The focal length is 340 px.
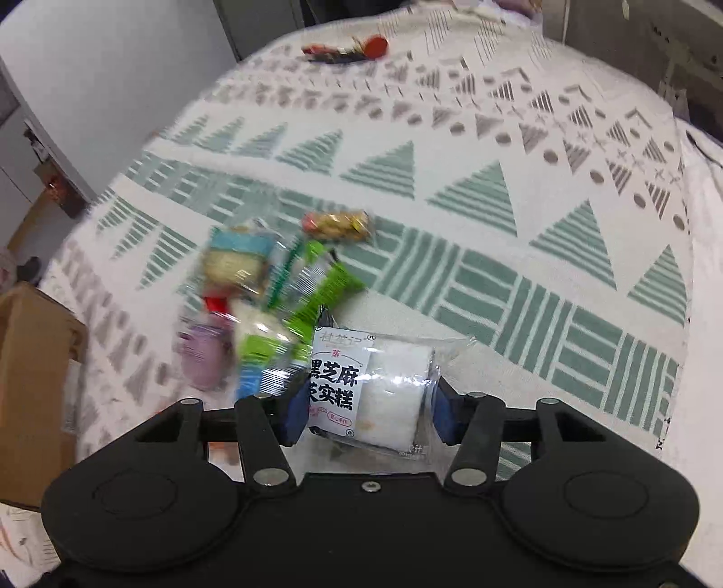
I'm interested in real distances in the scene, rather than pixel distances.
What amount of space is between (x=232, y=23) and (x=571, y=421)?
5.752 ft

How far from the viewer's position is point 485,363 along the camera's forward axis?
182 mm

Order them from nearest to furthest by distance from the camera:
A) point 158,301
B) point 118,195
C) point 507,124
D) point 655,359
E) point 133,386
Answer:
point 655,359 < point 133,386 < point 158,301 < point 507,124 < point 118,195

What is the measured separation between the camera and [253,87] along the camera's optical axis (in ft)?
1.368

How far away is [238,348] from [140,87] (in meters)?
1.428

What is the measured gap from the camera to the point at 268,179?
298mm

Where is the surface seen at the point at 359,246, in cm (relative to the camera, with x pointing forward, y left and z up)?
(23.7, 0.8, 3.6)

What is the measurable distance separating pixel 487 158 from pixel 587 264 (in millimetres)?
122

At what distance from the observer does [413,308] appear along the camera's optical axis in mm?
206

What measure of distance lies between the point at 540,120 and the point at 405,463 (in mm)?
326

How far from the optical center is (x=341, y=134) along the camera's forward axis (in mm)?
312

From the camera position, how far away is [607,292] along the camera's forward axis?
0.620ft

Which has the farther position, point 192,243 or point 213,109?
point 213,109

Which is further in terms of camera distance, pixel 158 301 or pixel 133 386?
pixel 158 301

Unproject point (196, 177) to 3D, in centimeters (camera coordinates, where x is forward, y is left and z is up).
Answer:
(33.4, 20.2, 13.9)

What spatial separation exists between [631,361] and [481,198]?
0.522 feet

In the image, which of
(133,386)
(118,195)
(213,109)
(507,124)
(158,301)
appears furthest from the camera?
(213,109)

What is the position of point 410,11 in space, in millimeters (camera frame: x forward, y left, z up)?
(412, -67, 481)

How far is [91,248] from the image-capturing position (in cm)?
32.0

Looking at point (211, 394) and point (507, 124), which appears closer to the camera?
point (211, 394)

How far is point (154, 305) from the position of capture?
25.4 cm

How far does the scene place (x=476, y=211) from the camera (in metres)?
0.233

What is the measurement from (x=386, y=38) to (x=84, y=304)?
56.7 centimetres
